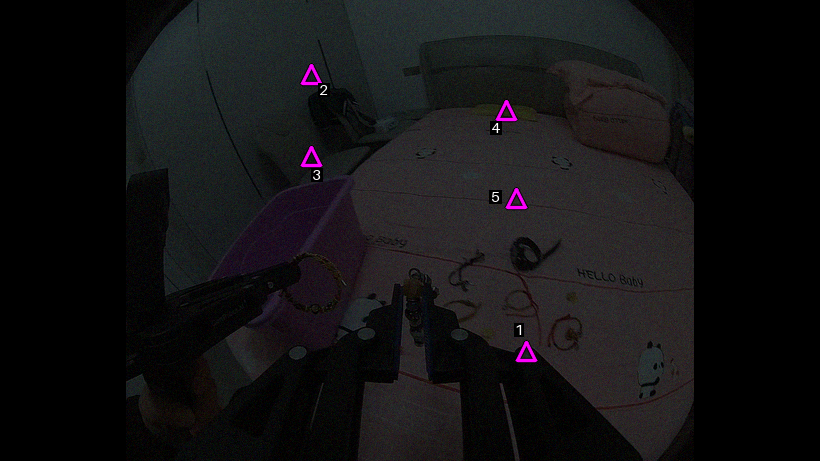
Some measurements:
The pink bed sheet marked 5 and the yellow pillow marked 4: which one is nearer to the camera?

the pink bed sheet

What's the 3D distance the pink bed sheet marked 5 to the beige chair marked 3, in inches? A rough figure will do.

about 50 inches

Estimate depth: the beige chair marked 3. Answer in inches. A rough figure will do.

about 49 inches

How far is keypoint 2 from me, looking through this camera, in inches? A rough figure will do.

about 47 inches

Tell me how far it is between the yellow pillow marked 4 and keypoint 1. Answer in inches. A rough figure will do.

about 63 inches

